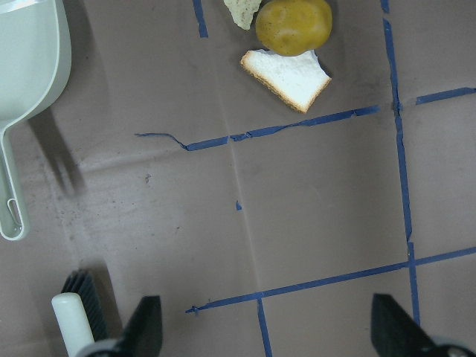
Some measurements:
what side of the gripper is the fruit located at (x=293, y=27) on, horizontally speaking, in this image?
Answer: right
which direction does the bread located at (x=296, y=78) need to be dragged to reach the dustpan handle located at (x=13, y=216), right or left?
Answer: left
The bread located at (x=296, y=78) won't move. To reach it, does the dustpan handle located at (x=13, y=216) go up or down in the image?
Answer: up
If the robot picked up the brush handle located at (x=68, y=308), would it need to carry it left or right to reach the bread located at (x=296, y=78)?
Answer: right
